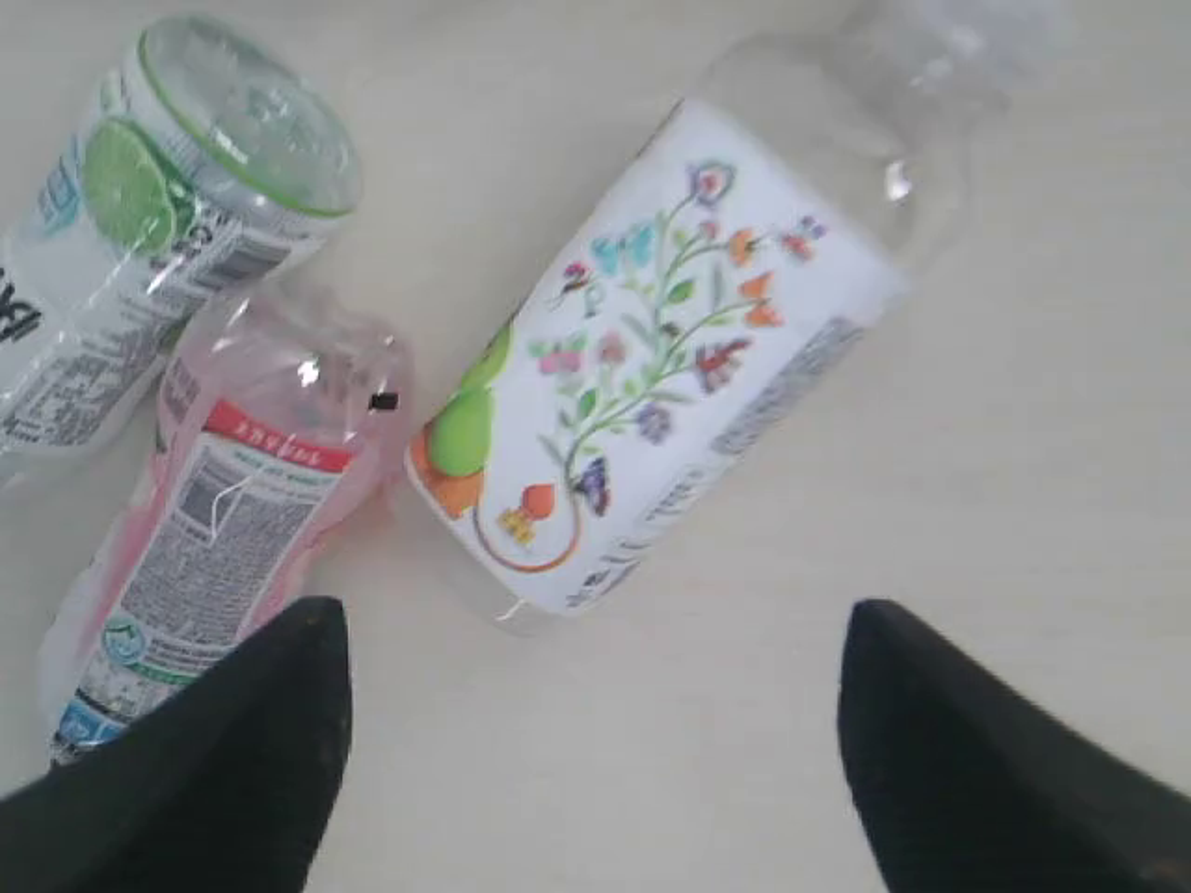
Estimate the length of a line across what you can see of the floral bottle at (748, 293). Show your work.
Physical size ≈ 6.0 cm
Opposite edges: (614, 186), (833, 362)
Apparent size = √((833 − 614)² + (362 − 186)²) = 281 px
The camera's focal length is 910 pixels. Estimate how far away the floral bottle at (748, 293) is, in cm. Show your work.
Distance = focal length × physical size ÷ apparent size = 910 × 6.0 ÷ 281 = 19.4 cm
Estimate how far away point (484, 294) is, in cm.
27.3
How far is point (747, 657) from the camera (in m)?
0.252
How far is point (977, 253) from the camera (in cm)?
22.0
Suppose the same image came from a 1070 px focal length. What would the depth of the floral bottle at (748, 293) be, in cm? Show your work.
Distance = focal length × physical size ÷ apparent size = 1070 × 6.0 ÷ 281 = 22.8 cm
